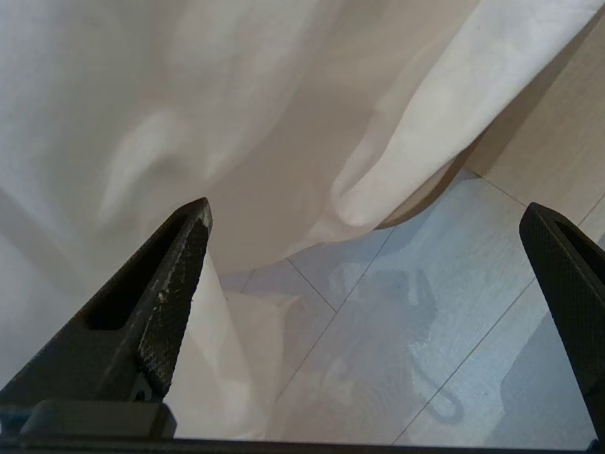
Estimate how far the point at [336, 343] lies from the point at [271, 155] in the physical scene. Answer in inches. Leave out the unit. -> 20.0
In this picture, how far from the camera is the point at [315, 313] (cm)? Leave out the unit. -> 68.4
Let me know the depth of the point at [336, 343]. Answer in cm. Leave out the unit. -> 65.9
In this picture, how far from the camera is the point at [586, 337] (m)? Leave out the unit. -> 0.082
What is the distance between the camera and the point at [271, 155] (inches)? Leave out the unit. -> 8.2
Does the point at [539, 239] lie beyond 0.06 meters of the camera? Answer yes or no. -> Yes.
